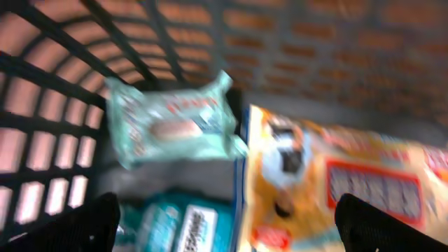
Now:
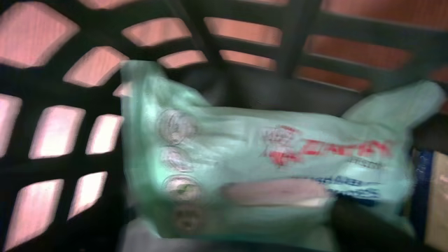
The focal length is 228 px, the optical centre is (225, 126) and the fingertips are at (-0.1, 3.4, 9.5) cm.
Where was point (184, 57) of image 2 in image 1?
[132, 77]
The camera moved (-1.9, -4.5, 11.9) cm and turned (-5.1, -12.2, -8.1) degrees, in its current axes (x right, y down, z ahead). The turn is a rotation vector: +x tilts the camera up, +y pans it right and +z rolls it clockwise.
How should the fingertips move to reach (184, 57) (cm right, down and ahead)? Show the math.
Same point in image 1: (132, 77)
Lens distortion: small, but the parallax is too slight for a reliable depth
Depth by eye ≈ 10.3 cm
Right of the camera = (x - centre x) · depth / focal length = (184 - 225) · 10.3 / 228 = -1.9 cm
Down from the camera = (y - centre y) · depth / focal length = (57 - 126) · 10.3 / 228 = -3.1 cm
Offset = (right, down, depth) - fingertips = (-1.9, -3.1, 10.3) - (-0.1, 3.4, 9.5) = (-1.8, -6.5, 0.8) cm
Between the fingers? no
